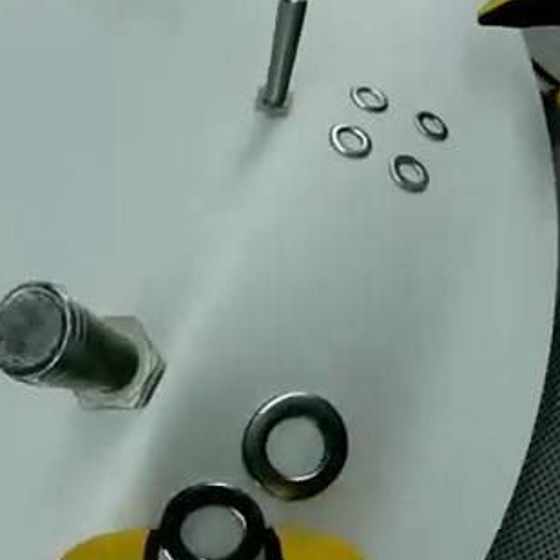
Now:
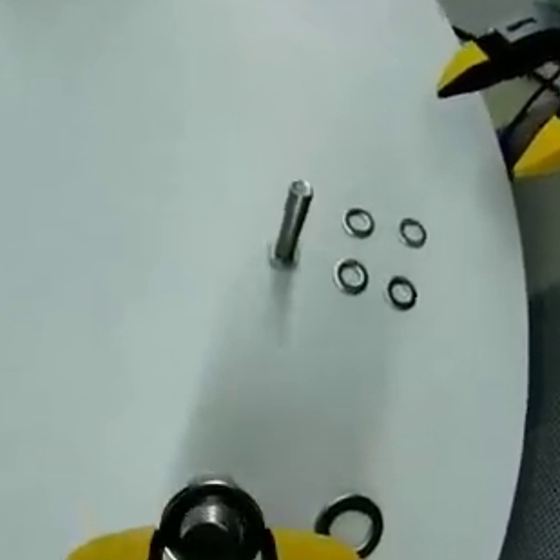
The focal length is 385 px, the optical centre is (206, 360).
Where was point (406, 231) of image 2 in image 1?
[425, 122]
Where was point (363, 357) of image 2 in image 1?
[353, 224]
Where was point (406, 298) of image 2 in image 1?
[416, 178]
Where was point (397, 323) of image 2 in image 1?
[402, 202]
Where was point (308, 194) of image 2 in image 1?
[302, 2]
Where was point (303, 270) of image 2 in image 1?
[294, 121]
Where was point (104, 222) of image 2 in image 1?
[90, 61]
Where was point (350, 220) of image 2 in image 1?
[360, 94]
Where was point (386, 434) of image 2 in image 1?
[372, 323]
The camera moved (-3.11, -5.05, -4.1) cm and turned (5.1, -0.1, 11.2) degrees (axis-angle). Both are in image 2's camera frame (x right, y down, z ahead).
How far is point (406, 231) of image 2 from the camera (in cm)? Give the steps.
Match in image 1: (425, 122)
Lens distortion: too large to triangulate
Depth by eye ≈ 19.5 cm
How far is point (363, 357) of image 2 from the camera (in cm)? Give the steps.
Match in image 1: (353, 224)
Lens distortion: too large to triangulate
Depth by eye ≈ 18.3 cm
